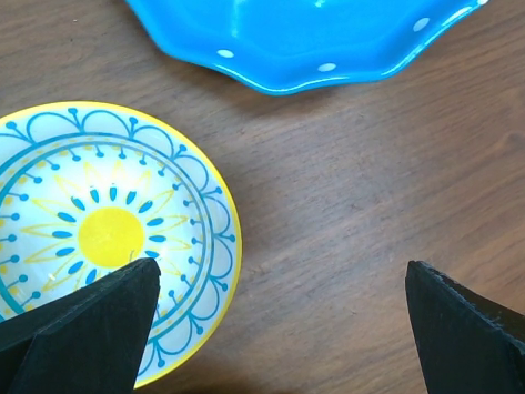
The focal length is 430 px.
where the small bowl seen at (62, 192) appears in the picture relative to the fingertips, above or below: Above.
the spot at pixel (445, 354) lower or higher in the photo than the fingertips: Lower.
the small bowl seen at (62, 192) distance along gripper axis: 6 centimetres.
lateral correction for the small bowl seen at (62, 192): Left 11 centimetres.
